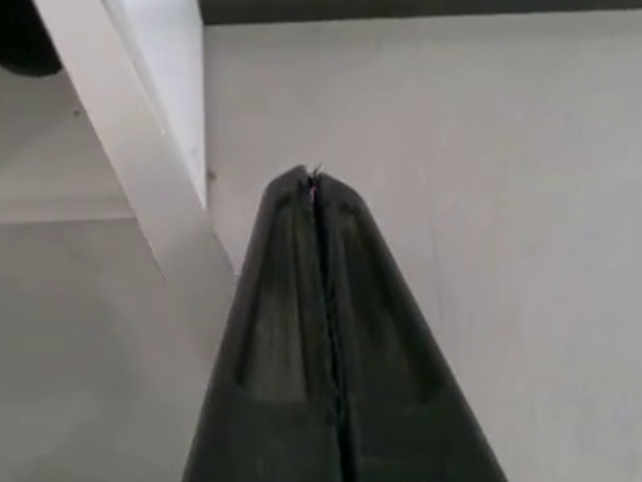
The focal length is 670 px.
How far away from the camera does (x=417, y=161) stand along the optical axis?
3.603 feet

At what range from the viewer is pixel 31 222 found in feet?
3.34

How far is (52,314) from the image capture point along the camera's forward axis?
1.01 meters

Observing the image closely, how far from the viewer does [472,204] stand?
1098 mm

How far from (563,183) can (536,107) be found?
132mm

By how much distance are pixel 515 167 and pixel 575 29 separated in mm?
258

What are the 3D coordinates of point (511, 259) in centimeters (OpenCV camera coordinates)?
(29.9, 2.8, 109.2)

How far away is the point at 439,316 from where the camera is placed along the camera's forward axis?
42.07 inches

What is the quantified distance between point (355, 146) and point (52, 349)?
22.64 inches

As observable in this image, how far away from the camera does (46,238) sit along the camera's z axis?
102.4cm

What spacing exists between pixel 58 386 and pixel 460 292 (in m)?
0.64

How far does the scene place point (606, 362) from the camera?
108.3 centimetres

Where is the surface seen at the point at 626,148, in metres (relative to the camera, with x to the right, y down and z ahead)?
(0.493, -0.151, 1.129)

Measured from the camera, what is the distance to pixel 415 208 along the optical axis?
3.571 feet

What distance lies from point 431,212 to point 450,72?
0.23 metres

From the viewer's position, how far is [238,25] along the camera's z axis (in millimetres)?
1078

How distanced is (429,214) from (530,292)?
19.9cm

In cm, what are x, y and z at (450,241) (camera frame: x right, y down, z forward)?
(20.2, -0.1, 108.7)
